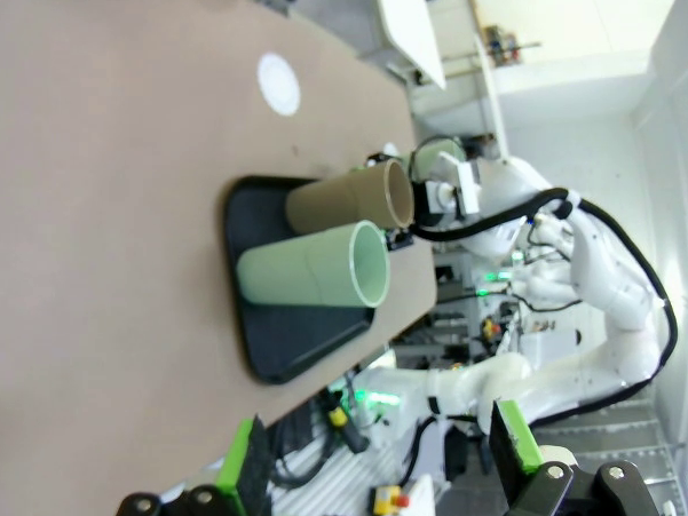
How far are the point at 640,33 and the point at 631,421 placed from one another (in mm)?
4389

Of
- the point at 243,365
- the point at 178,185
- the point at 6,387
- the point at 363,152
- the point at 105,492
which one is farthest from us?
the point at 363,152

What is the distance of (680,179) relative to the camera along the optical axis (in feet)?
9.661

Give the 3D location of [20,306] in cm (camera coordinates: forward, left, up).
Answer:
(25.4, 25.2, -3.6)

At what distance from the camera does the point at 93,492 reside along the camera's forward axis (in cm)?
27.5

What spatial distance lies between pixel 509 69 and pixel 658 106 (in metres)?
1.630

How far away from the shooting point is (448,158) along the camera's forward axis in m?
0.617

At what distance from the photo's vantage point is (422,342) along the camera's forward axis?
273.1 centimetres

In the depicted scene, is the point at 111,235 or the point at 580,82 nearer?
the point at 111,235

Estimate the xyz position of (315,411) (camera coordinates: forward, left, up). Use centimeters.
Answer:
(81.3, 5.9, -31.3)

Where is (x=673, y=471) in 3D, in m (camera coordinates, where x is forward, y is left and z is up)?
(3.010, -3.546, -2.274)

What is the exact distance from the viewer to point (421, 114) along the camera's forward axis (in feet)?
11.999

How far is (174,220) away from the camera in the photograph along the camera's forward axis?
0.404 metres

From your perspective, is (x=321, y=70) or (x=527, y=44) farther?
(x=527, y=44)

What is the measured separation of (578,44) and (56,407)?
4.302m

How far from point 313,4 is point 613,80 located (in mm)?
2701

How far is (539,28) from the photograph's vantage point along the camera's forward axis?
10.623 ft

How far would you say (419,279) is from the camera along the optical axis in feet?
3.276

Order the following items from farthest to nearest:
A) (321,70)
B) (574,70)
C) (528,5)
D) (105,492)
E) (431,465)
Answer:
1. (528,5)
2. (574,70)
3. (431,465)
4. (321,70)
5. (105,492)

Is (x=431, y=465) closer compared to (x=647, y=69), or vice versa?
(x=431, y=465)

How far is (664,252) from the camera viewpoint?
3589 mm

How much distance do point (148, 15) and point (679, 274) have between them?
4648 mm

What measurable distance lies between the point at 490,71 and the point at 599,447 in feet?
13.781
